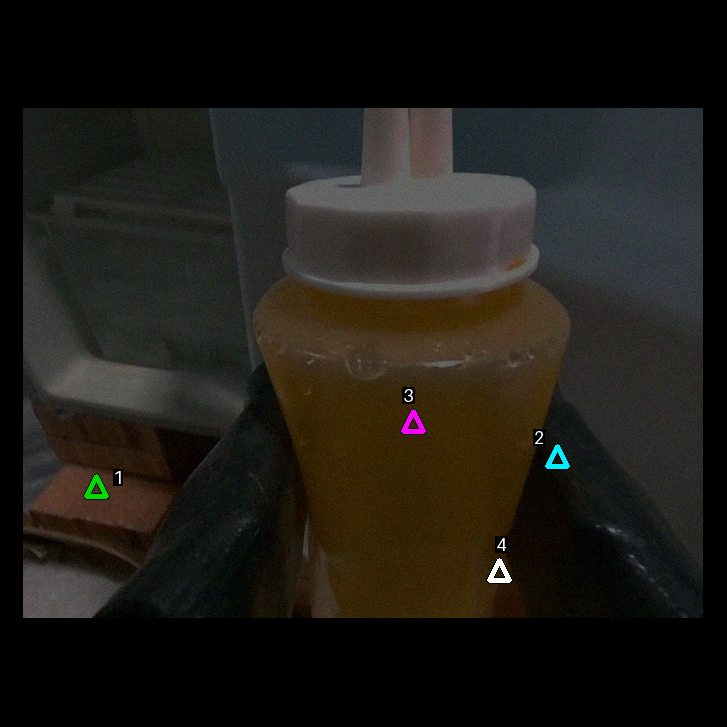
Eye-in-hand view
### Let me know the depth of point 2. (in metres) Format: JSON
{"estimate_m": 0.062}

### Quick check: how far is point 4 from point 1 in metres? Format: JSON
{"estimate_m": 0.778}

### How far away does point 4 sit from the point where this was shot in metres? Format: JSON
{"estimate_m": 0.080}

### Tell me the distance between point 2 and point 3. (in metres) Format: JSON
{"estimate_m": 0.022}

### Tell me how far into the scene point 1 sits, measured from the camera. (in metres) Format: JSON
{"estimate_m": 0.702}

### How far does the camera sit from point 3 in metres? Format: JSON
{"estimate_m": 0.058}

